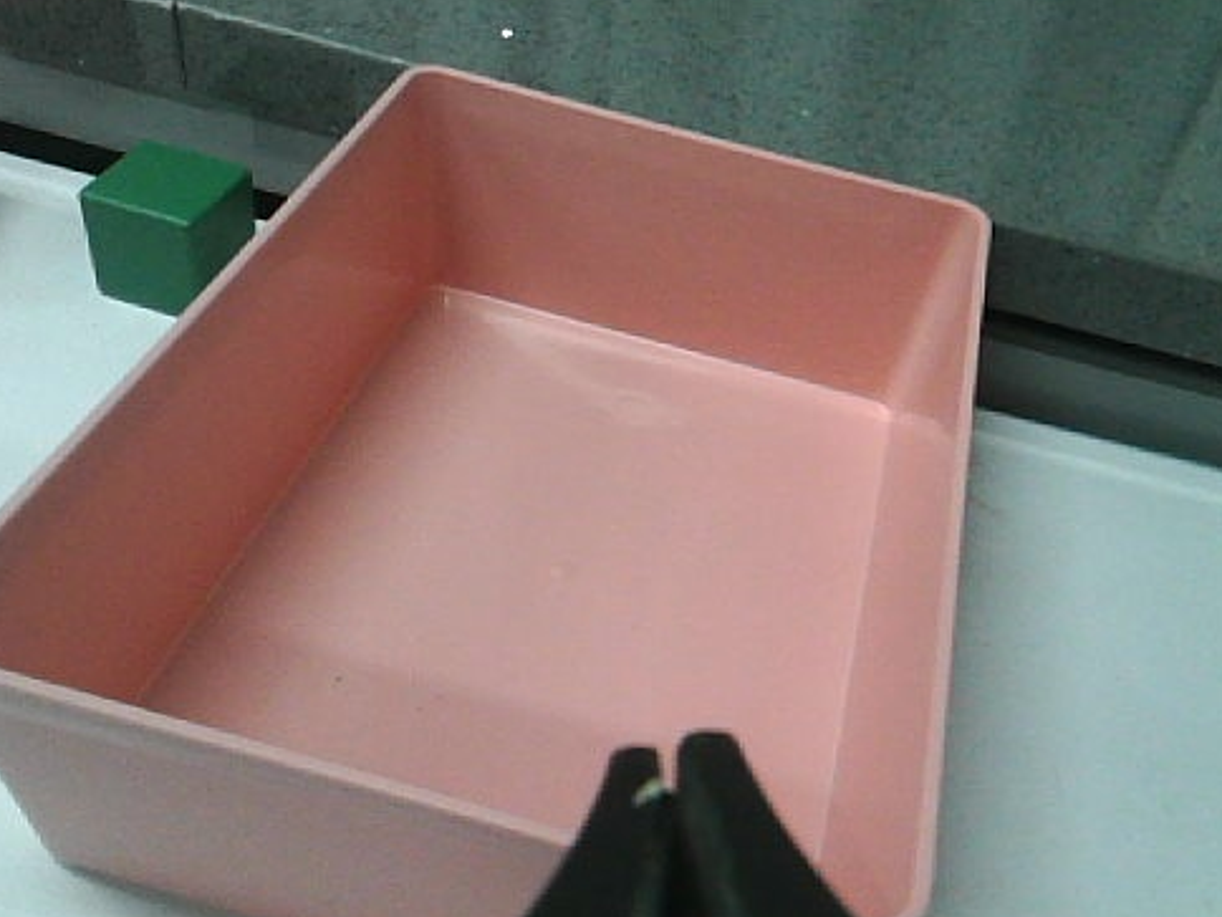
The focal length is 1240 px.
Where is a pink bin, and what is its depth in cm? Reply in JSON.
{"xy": [551, 450], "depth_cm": 50.0}
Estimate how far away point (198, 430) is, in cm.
38.7
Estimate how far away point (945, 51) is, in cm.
61.8
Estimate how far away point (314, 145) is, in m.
0.554
